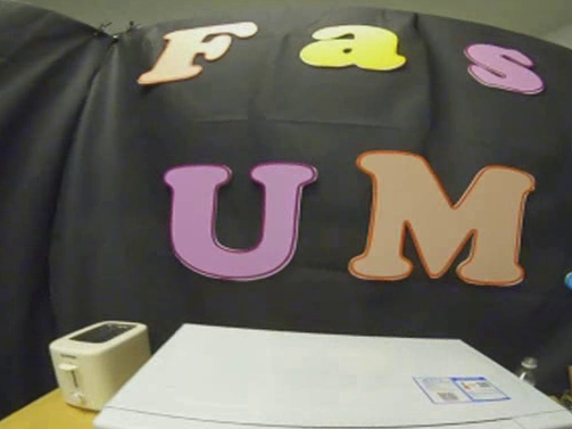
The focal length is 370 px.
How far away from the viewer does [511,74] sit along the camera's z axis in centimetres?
63.9

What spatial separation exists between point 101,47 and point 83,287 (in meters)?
0.738

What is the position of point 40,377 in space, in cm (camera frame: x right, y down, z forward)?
(-61.2, 40.7, 65.5)

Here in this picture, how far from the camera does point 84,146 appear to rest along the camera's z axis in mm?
775

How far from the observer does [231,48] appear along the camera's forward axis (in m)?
0.761

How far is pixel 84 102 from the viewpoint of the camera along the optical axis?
805mm

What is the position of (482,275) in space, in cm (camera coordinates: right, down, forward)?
(38.8, 11.7, 63.3)

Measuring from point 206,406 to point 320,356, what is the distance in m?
0.164

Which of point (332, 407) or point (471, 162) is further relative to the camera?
point (471, 162)

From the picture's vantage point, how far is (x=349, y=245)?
2.191 feet

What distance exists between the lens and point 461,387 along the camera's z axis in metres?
0.279

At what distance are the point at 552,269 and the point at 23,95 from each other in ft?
4.010

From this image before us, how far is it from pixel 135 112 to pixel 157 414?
0.775m

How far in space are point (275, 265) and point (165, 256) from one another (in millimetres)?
238

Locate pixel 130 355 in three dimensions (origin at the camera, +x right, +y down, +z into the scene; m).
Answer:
(-0.297, 0.286, 0.587)

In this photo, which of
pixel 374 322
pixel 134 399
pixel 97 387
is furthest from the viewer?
pixel 374 322

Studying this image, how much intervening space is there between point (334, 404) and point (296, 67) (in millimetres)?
727

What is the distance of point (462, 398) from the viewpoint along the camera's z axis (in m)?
0.253

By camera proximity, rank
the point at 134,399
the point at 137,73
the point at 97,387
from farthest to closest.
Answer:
the point at 137,73, the point at 97,387, the point at 134,399

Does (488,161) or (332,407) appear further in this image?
(488,161)

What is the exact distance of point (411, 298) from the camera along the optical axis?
2.110 ft

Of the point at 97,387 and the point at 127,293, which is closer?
the point at 97,387

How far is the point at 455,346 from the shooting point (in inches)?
16.34
